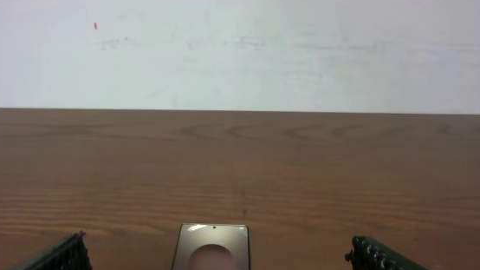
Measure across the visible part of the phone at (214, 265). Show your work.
Real size ≈ 7.7 cm
Edges: (172, 265), (249, 265)
Size in pixels = 249 − 172 = 77 px
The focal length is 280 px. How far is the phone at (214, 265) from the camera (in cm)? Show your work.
Distance from the camera = focal length × real size / size in pixels = 280 × 7.7 / 77 = 28.0 cm
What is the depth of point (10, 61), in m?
0.553
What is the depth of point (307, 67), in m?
0.595
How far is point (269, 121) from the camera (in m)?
0.573
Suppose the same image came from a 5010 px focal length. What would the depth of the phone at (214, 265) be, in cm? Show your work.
Distance from the camera = focal length × real size / size in pixels = 5010 × 7.7 / 77 = 501.0 cm
